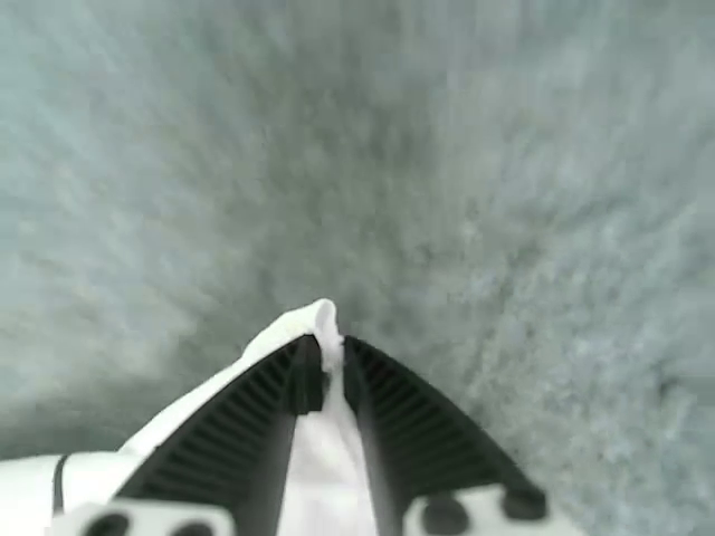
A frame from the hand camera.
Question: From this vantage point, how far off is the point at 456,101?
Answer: about 0.146 meters

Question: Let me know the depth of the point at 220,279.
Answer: about 0.159 meters

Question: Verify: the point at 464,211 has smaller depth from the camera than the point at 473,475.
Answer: no

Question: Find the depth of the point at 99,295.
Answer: about 0.163 meters

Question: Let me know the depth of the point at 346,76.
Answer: about 0.147 meters

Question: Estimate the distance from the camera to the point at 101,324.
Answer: about 0.164 meters

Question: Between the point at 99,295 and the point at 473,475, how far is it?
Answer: about 0.132 meters

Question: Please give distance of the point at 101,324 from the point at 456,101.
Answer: about 0.131 meters

